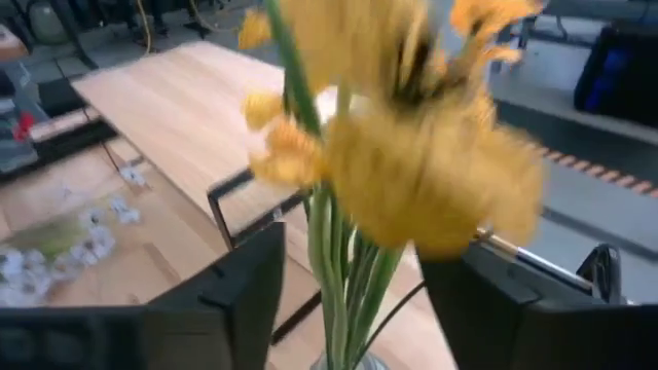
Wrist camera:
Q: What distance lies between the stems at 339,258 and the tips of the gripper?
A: 1.4 cm
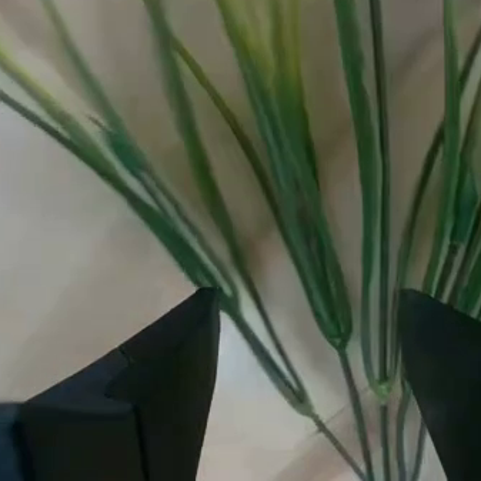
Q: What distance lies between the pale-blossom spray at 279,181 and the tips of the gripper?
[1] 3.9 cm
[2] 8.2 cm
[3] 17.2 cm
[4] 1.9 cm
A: 1
